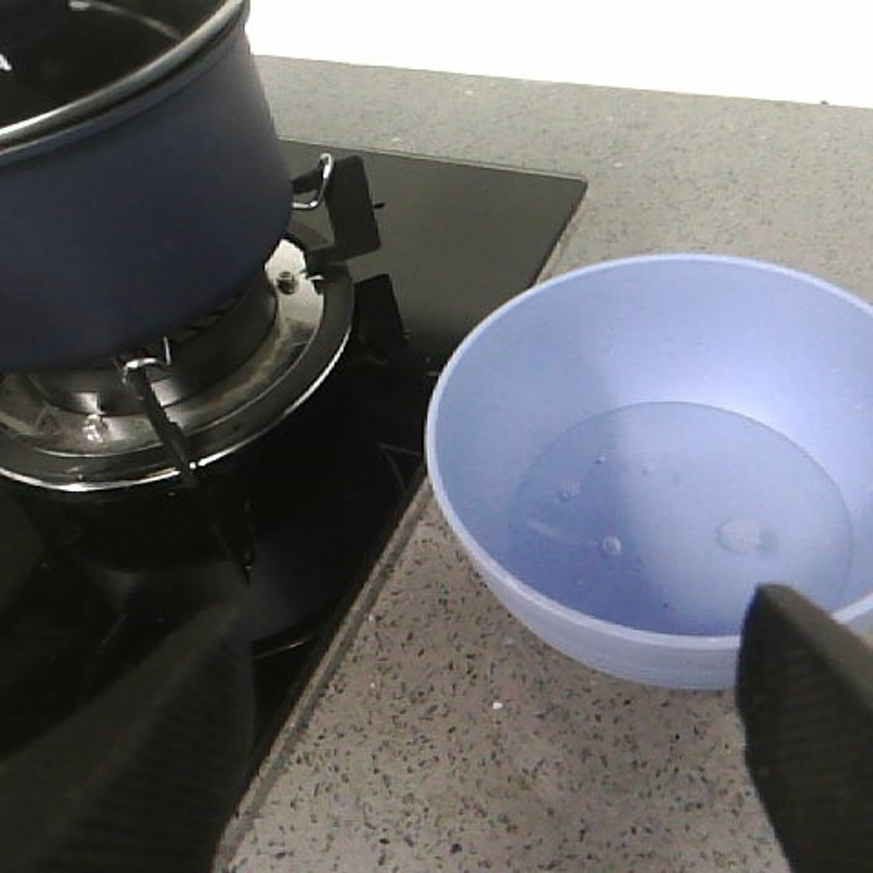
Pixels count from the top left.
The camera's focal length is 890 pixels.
Q1. How much further along its pointing direction must the tool tip go to reach the level of the bowl located at (669, 433)?
A1. 8.0 in or so.

Q2. distance from fingertips to the steel-rimmed lid located at (4, 68)?
A2. The steel-rimmed lid located at (4, 68) is 9.6 in away.

Q3. to reach the pot located at (101, 179) the gripper should move how much each direction in its frame
A3. 4.6 in to the left, 1.7 in up and 7.0 in forward, gripper frame.

Q4. left or right of the jaws: the bowl located at (669, 433)
A4. Right, that's it.

